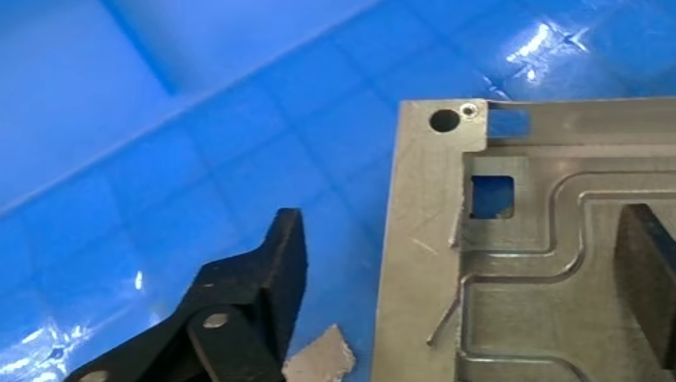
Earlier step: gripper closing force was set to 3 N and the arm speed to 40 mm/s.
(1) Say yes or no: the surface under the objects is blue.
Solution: Yes, the surface is blue.
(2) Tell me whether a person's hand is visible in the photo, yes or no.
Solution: No, there is no hand in view.
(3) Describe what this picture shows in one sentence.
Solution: A silver metal part with stamped grooves and cutouts lies on a shiny blue surface, with black gripper fingers reaching in from the bottom left and the right edge.
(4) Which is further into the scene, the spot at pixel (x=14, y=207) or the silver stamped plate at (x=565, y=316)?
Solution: the spot at pixel (x=14, y=207)
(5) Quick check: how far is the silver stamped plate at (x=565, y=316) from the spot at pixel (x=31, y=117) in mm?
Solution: 201 mm
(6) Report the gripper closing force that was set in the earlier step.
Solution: 3 N
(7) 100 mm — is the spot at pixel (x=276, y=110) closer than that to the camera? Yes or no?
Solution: no
